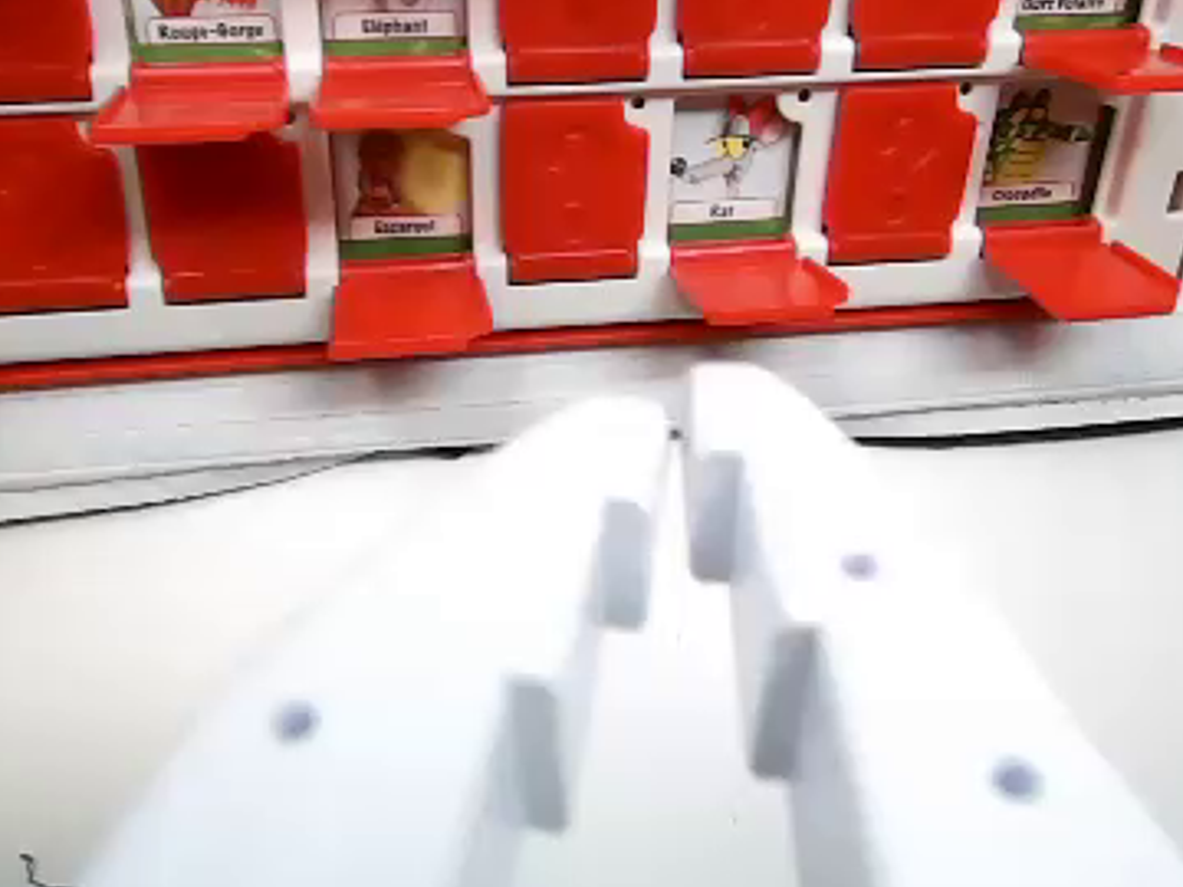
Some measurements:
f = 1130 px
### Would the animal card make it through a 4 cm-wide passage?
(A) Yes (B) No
(A)

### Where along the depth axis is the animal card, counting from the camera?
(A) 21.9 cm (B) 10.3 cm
(A)

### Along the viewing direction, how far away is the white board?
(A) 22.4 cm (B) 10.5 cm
(A)

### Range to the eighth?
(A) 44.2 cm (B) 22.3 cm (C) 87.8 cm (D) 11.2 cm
(B)

